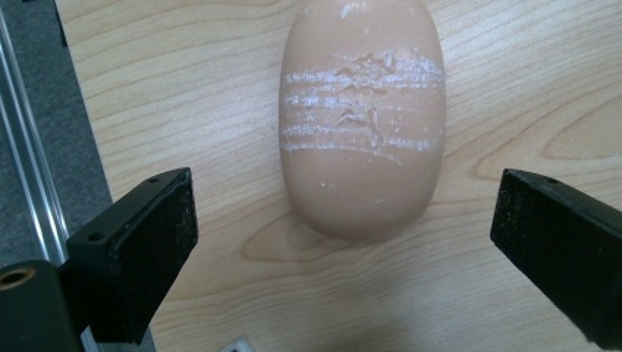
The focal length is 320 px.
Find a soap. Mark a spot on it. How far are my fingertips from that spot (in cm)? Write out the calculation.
Where the fingertips would meet: at (338, 197), depth ≈ 11.4 cm
Soap: at (361, 94), depth ≈ 10.2 cm
Ahead = object depth − fingertip depth = 10.2 − 11.4 = -1.2 cm
Right of the fingertips ≈ 0.7 cm
Down from the fingertips ≈ -3.4 cm
Straight-line distance = √(ahead² + right² + down²) = √((-1.2)² + 0.7² + (-3.4)²) = 3.7 cm
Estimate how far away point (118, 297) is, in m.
0.061
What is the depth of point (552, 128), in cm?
12.5
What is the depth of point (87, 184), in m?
0.766
